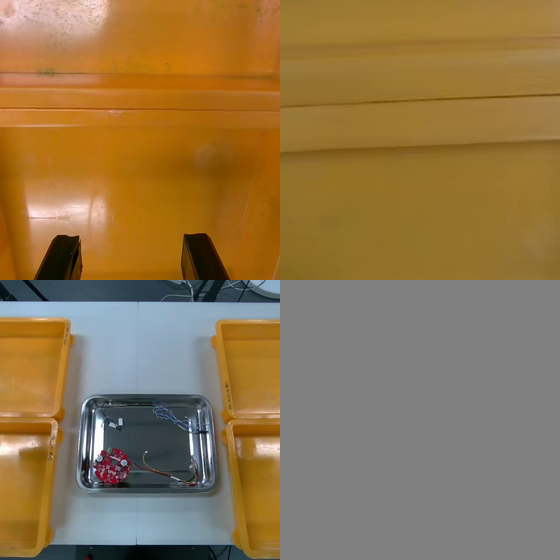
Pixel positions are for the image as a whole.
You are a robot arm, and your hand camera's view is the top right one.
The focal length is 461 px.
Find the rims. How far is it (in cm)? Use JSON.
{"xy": [415, 106], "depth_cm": 15.3}
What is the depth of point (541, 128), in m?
0.156
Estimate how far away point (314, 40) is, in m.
0.208
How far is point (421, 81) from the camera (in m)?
0.150
